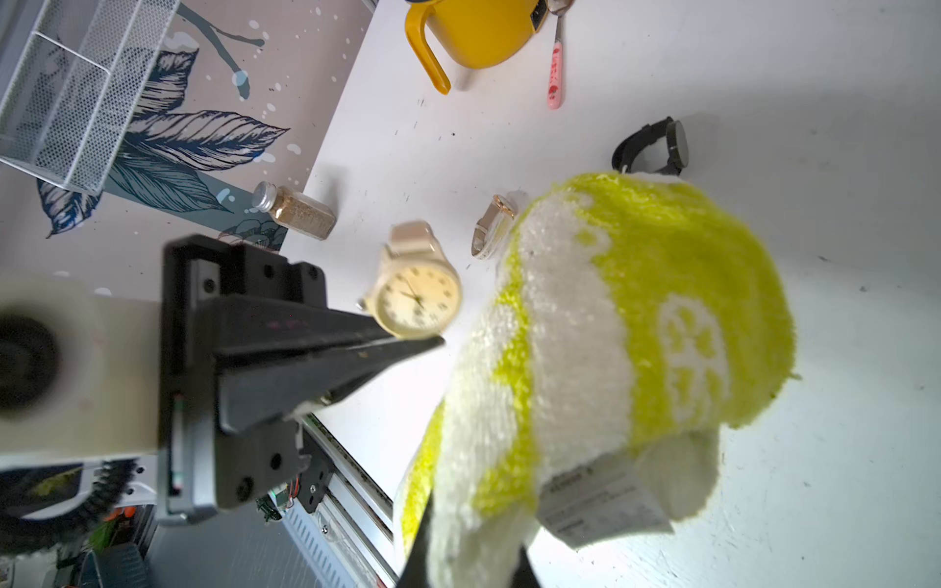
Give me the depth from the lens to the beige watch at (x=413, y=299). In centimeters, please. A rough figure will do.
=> Estimated at 12 cm.
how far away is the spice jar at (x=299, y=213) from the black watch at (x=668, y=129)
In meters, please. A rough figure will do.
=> Approximately 0.51 m.
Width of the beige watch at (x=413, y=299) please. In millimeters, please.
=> My estimate is 31 mm.
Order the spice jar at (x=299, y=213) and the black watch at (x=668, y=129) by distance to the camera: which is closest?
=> Looks like the black watch.
